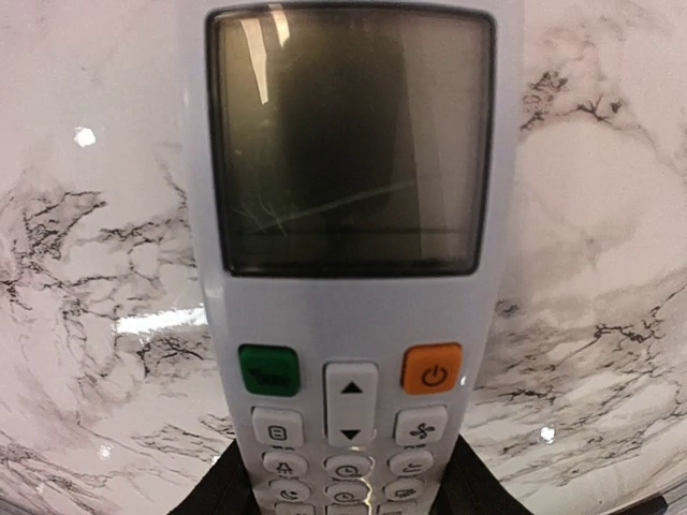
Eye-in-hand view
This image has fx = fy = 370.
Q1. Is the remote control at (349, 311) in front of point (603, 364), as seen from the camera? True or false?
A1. True

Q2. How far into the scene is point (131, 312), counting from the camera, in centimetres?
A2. 10.1 centimetres

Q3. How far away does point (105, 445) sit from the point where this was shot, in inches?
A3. 5.1 inches

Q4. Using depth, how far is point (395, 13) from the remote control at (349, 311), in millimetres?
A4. 41 millimetres

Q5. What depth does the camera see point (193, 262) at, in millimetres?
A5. 93 millimetres

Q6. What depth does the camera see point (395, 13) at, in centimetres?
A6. 3.9 centimetres

